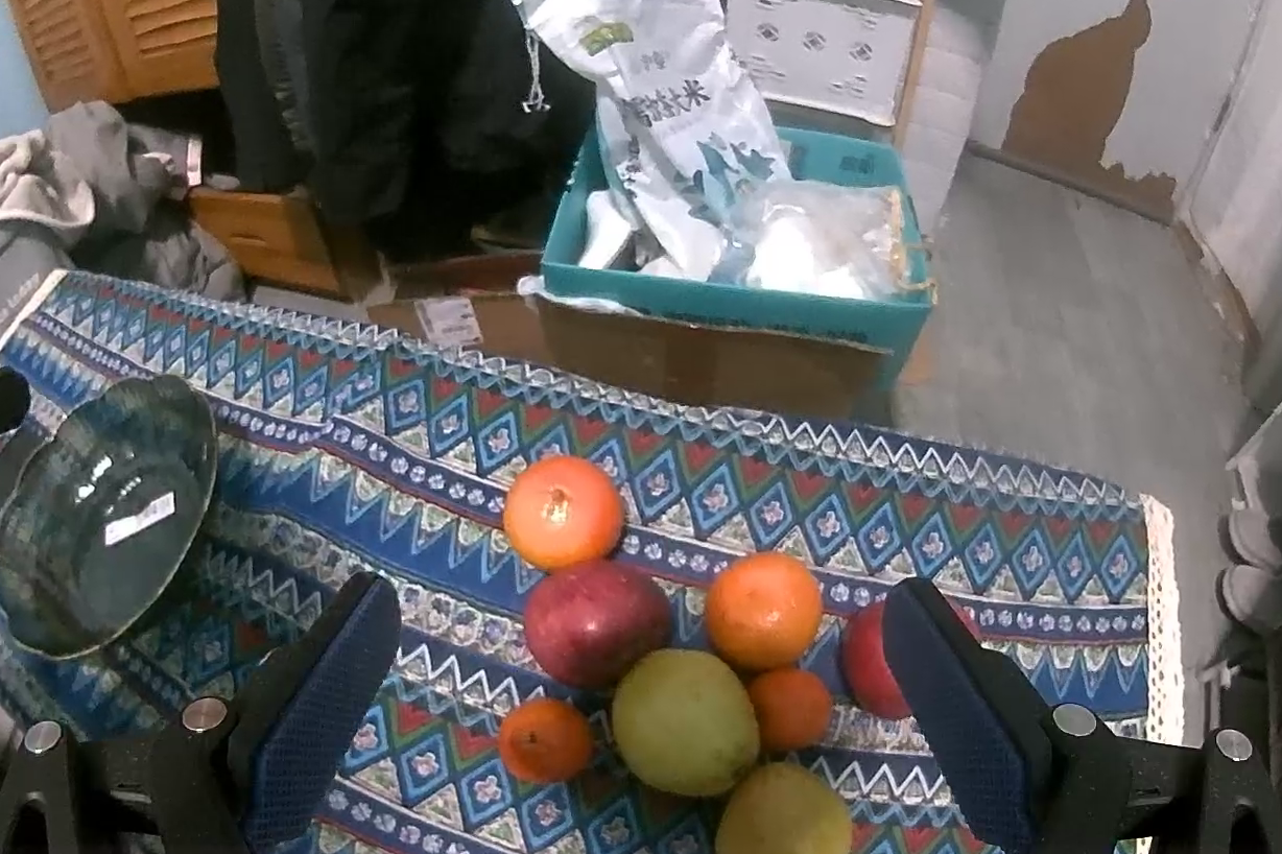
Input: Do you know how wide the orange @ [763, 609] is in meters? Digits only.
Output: 0.060
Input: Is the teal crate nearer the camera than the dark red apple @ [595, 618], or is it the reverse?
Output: dark red apple
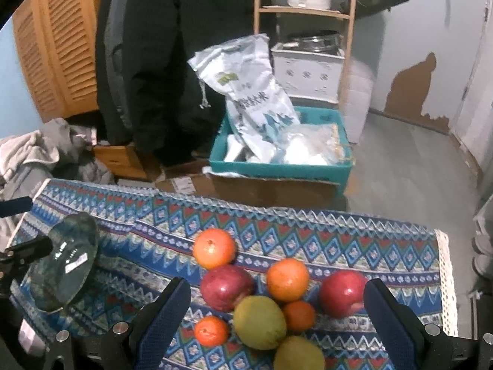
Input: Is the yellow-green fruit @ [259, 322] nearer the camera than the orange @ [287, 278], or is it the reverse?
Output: yellow-green fruit
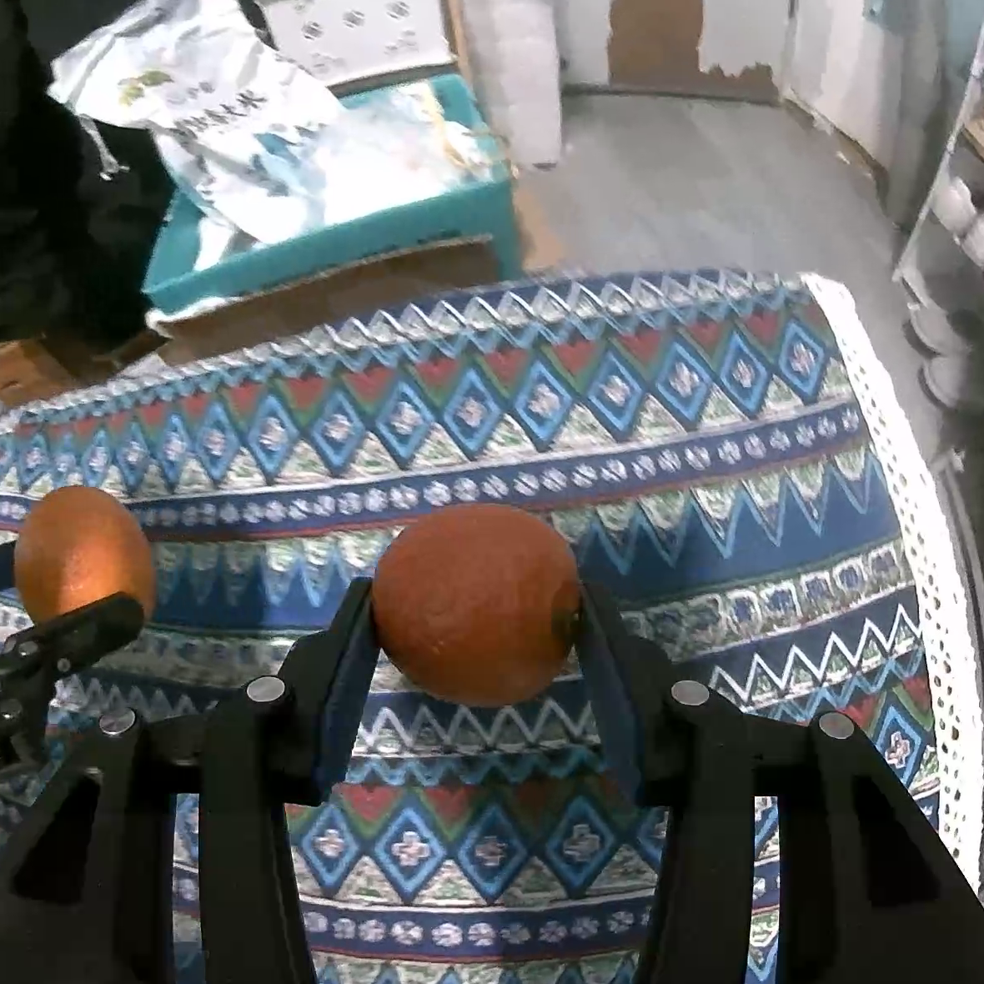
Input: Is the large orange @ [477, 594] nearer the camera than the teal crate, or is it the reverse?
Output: large orange
